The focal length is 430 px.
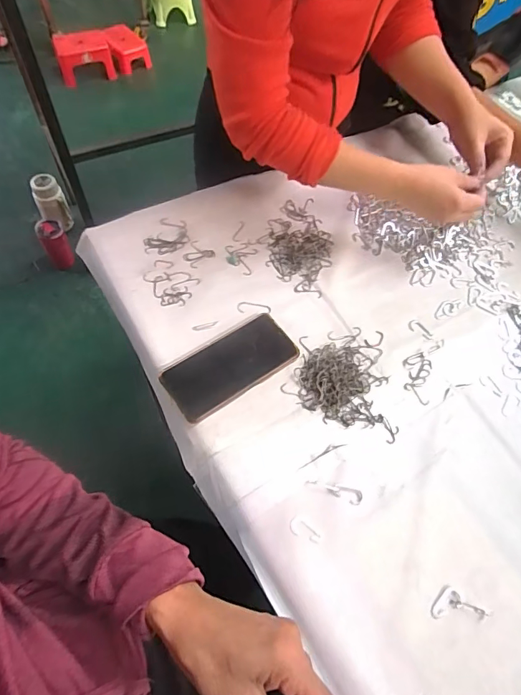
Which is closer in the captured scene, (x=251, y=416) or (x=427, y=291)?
(x=251, y=416)

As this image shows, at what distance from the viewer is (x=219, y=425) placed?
502 millimetres

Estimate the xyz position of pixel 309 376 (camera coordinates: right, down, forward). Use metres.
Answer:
(0.061, 0.037, 0.537)

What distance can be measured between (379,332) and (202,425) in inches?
10.72

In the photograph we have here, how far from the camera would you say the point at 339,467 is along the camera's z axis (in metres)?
0.488

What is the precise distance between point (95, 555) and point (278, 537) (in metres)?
0.201

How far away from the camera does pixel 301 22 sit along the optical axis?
0.510 metres

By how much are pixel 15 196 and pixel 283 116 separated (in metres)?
1.552

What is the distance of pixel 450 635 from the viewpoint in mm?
414

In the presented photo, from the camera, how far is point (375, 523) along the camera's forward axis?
1.511ft

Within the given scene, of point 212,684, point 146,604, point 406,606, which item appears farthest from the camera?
point 406,606

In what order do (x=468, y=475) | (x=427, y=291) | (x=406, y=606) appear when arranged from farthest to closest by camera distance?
(x=427, y=291)
(x=468, y=475)
(x=406, y=606)

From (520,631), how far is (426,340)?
13.30 inches

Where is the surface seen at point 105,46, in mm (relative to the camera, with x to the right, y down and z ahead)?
(-743, -1435, 2067)

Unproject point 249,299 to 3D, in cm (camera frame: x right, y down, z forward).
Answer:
(-1.5, -6.6, 59.5)

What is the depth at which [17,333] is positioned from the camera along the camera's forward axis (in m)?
1.458

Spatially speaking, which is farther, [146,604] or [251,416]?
[251,416]

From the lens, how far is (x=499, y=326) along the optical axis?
2.000 feet

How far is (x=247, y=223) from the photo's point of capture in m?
0.663

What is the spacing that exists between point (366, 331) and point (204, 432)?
0.259 m

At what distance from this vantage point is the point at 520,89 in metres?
0.925

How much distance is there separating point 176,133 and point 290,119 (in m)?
1.141

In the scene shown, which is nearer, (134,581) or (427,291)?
(134,581)
